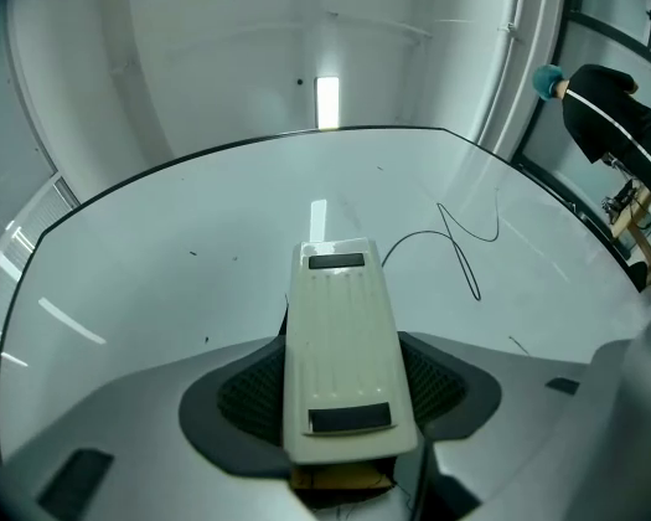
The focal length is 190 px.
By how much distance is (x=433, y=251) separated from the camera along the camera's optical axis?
0.160 meters

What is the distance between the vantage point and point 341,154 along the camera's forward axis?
0.286 m

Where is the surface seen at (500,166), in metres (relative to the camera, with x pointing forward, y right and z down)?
(0.354, 0.476, -0.253)

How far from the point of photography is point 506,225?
19.6cm

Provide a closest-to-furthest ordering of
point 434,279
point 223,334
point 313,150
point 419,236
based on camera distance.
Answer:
point 223,334, point 434,279, point 419,236, point 313,150

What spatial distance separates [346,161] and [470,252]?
216 mm

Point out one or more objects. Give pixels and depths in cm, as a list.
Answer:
- cream eraser [339, 344]: 7.6 cm

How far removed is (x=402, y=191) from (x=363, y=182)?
52mm

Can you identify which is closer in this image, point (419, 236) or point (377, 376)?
point (377, 376)

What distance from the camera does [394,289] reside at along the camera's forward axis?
0.442ft

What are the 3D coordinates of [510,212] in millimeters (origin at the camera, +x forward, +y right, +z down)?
(218, 299, -75)

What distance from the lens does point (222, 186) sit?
217 mm

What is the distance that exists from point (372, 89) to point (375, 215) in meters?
2.384

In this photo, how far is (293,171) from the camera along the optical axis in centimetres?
24.1

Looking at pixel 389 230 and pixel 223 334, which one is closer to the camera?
pixel 223 334

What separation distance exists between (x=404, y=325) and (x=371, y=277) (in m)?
0.053

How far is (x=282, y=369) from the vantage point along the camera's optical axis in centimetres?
7.5

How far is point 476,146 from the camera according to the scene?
17.20 inches
